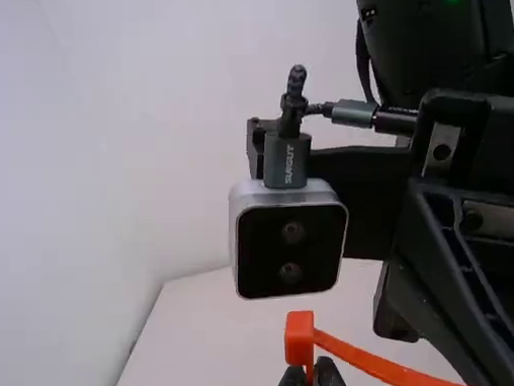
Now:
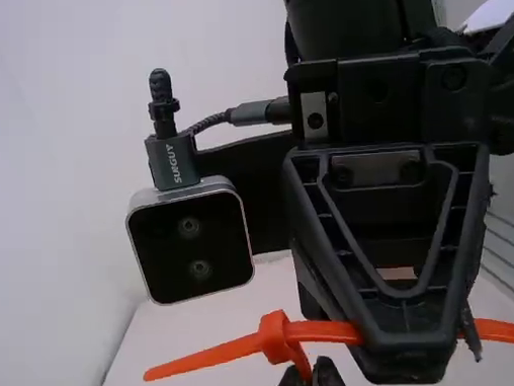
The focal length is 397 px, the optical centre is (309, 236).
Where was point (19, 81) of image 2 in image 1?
[74, 61]
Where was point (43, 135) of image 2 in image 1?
[90, 113]
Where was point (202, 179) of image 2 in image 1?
moved
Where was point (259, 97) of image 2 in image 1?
hidden
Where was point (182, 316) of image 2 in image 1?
[207, 297]
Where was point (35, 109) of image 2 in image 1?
[86, 89]
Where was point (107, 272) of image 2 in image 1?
[139, 248]
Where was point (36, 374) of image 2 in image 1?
[74, 338]
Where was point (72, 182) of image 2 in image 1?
[113, 161]
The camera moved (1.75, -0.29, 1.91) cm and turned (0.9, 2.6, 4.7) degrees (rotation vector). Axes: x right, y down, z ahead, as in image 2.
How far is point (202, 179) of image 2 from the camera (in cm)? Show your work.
Match in image 1: it moved, so can't triangulate
Depth ≈ 15.3 cm
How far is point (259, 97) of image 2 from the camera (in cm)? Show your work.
Match in image 1: hidden, so can't triangulate
Depth ≈ 79.9 cm
